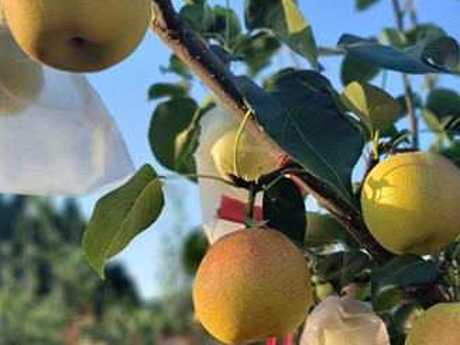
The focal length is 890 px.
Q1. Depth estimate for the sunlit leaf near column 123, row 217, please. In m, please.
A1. 0.57 m

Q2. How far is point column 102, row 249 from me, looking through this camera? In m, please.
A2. 0.58 m

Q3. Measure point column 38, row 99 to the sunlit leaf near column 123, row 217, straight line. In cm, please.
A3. 15 cm

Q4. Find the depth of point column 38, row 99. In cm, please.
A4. 65 cm

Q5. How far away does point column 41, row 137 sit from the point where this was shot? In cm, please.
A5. 64 cm

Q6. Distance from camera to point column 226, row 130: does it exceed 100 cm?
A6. no

